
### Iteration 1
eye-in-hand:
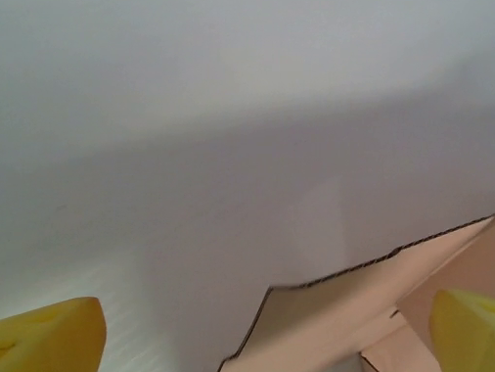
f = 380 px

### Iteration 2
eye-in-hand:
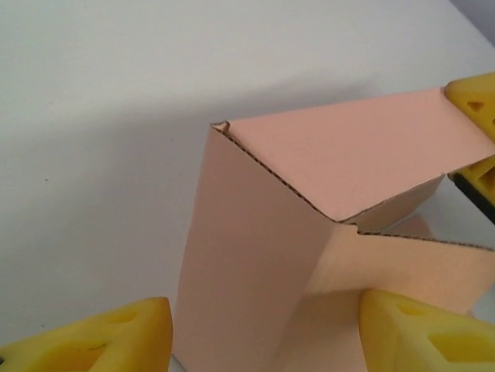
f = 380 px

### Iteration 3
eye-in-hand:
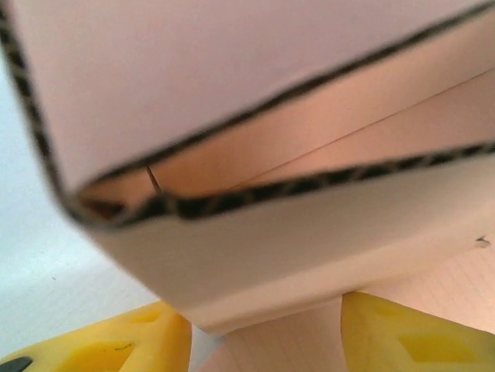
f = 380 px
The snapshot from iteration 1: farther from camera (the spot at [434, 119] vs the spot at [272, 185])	spot at [434, 119]
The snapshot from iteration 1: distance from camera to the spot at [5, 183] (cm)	12.1
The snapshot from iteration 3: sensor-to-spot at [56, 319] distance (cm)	11.1
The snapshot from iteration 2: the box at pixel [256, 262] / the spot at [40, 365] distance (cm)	4.6
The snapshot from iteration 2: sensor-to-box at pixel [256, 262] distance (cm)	9.0
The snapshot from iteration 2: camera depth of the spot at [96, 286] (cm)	14.7
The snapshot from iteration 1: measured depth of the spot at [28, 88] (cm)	12.7
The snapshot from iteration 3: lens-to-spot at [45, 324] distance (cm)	11.0
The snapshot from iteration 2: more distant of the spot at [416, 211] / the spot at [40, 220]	spot at [416, 211]
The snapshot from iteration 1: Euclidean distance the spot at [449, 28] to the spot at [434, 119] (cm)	7.8
